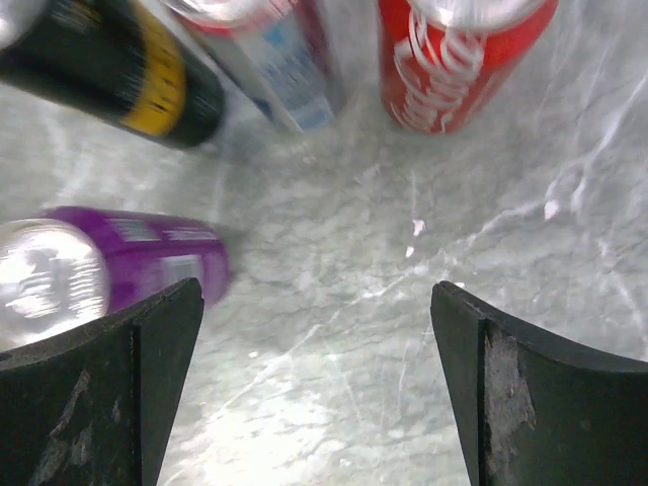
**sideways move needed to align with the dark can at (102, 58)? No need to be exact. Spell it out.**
three inches left

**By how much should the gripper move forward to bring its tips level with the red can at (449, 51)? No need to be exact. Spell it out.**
two inches

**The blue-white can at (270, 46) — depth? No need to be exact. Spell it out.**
five inches

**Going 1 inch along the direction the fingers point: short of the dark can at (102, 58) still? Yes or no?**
yes

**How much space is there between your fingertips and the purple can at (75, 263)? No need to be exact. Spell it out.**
four inches

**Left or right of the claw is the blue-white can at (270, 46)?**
left

